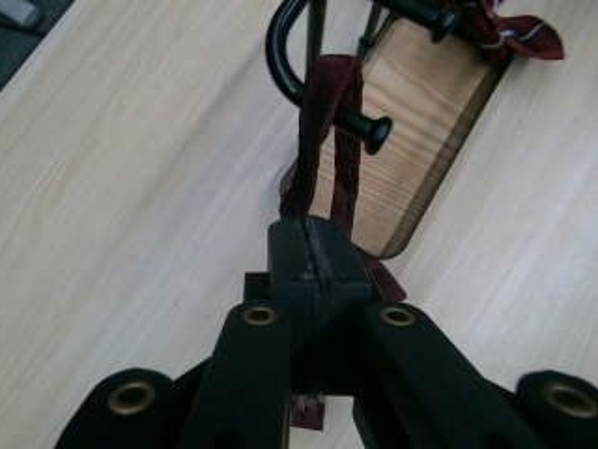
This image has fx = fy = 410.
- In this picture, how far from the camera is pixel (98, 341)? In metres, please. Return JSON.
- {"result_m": 0.304}
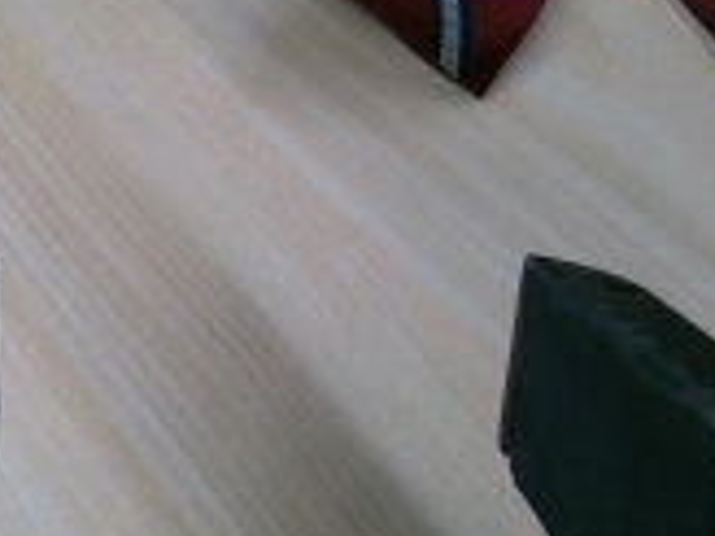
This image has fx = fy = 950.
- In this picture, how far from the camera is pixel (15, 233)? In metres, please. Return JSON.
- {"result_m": 0.163}
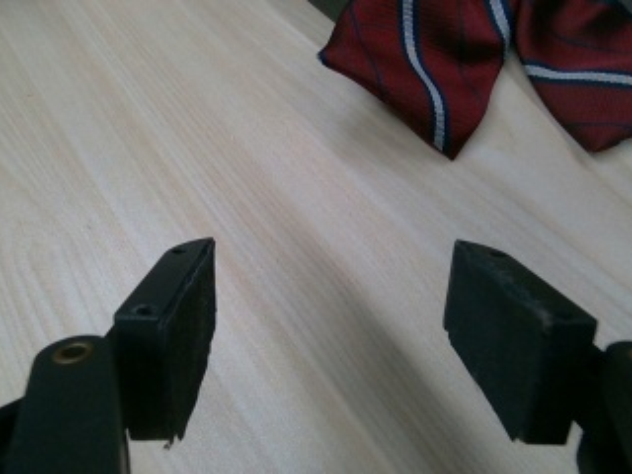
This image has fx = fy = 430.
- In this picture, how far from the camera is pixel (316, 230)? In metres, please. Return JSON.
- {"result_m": 0.157}
